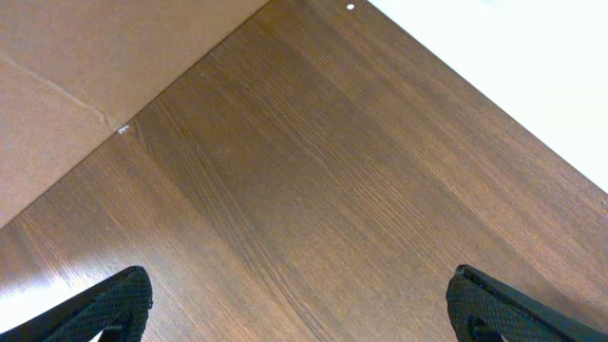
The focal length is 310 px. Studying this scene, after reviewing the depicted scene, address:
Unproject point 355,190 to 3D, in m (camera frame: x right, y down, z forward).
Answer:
(0.071, 0.026, 0.437)

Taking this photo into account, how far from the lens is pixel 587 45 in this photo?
0.315 m

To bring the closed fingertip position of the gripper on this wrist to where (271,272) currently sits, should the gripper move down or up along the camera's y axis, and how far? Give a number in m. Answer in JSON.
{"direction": "down", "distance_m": 0.102}

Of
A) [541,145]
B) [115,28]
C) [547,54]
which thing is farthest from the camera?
[541,145]

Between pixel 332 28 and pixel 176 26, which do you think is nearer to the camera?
pixel 176 26

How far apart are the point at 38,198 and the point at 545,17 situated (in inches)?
27.61

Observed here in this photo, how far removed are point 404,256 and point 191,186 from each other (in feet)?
1.035

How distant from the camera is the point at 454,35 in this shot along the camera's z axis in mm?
435

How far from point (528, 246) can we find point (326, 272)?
27.4cm

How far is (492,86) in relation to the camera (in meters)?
0.447

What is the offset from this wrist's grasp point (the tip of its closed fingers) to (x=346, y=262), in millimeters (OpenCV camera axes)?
(56, 88, 321)

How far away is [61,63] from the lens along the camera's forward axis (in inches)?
16.21

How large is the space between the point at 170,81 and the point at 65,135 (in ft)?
0.550

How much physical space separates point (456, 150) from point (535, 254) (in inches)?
6.70

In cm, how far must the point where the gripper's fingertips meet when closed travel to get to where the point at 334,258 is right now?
33.6

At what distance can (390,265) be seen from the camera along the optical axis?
413 mm

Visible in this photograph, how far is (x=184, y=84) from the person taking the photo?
1.603 ft

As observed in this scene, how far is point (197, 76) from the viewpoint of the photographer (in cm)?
49.0

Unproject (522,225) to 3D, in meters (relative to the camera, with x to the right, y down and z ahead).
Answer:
(0.296, 0.073, 0.416)

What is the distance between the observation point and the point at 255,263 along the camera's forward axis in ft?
1.382

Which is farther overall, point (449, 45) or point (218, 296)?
point (449, 45)

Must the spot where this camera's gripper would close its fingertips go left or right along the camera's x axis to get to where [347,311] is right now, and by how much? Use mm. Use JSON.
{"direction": "right", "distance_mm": 56}

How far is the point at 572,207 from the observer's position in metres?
0.418

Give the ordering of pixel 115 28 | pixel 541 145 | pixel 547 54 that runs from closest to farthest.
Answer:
pixel 547 54 < pixel 115 28 < pixel 541 145

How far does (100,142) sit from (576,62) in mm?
631

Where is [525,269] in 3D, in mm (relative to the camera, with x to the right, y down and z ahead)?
(291, 129, 404)
